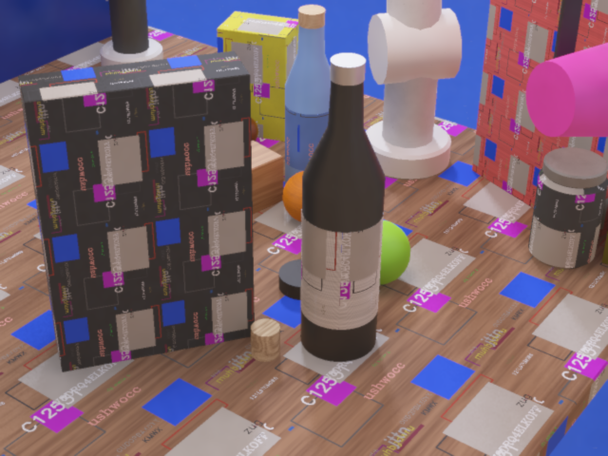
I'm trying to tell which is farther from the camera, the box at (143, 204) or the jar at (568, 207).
The jar is farther.
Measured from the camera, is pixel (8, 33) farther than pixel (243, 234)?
Yes
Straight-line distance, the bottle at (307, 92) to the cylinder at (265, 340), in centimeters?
~33.3 cm
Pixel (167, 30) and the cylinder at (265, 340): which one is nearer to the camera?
The cylinder at (265, 340) is nearer the lens.
